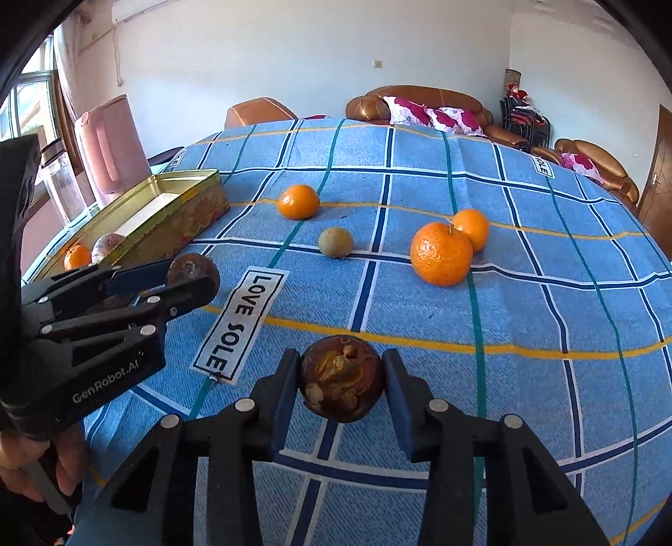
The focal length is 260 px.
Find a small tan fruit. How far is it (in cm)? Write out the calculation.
Pixel: (334, 243)
Edge pixels: (318, 242), (353, 242)
Size in pixels = 353 − 318 = 35 px
Actual size ≈ 2.8 cm
Distance = focal length × actual size / size in pixels = 260 × 2.8 / 35 = 20.8 cm
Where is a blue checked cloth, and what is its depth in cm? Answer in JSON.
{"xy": [556, 329], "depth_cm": 13.9}
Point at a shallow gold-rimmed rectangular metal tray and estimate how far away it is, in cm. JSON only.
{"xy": [159, 216], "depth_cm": 19.5}
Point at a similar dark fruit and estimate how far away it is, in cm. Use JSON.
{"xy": [341, 385], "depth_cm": 9.8}
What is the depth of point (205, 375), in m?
0.14
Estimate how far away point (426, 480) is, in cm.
9.2
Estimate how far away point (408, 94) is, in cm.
204.1
